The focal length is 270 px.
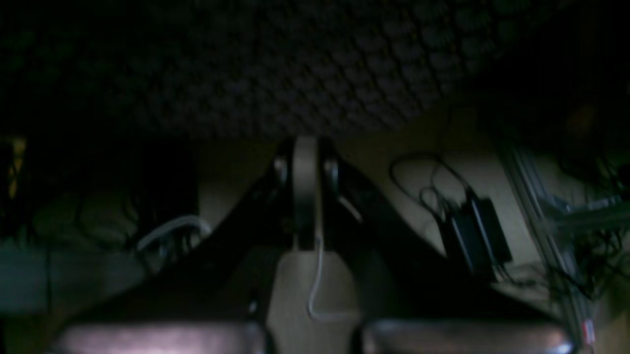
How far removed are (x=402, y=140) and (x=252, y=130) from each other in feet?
2.08

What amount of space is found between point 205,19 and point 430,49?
0.665 feet

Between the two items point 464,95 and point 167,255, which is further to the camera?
point 464,95

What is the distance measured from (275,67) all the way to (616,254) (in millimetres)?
1225

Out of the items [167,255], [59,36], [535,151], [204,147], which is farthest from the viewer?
[535,151]

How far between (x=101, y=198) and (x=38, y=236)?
0.506 feet

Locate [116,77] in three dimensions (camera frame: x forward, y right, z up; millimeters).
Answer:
(237, -176, 89)

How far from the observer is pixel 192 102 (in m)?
0.29

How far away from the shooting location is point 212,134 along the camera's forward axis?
13.88 inches

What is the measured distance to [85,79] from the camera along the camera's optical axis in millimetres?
234

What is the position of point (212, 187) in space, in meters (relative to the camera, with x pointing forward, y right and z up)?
(0.719, -0.274, -0.025)

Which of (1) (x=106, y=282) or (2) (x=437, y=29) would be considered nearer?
(2) (x=437, y=29)

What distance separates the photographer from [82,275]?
0.30m

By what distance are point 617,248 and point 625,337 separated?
277mm

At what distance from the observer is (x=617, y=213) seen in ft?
2.07

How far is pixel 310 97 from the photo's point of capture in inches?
12.92

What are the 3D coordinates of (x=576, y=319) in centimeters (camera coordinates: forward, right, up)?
(76.3, 75.2, -40.9)

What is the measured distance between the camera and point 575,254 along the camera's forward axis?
0.83m

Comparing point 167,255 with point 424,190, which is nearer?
point 167,255

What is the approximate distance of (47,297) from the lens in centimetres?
25.3

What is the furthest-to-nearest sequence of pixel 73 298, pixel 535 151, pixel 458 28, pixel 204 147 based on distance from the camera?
pixel 535 151, pixel 204 147, pixel 73 298, pixel 458 28

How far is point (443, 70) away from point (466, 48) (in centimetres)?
2.8

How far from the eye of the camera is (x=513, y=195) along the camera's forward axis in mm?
886
